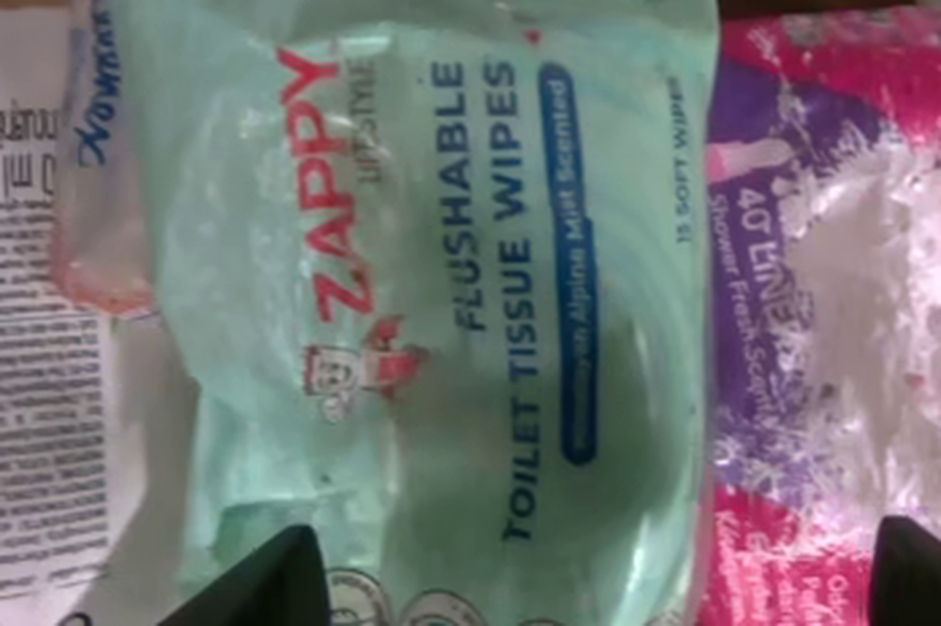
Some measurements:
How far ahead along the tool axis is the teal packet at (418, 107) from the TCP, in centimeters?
About 2.4cm
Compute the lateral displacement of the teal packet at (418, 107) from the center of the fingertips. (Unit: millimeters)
20mm to the left
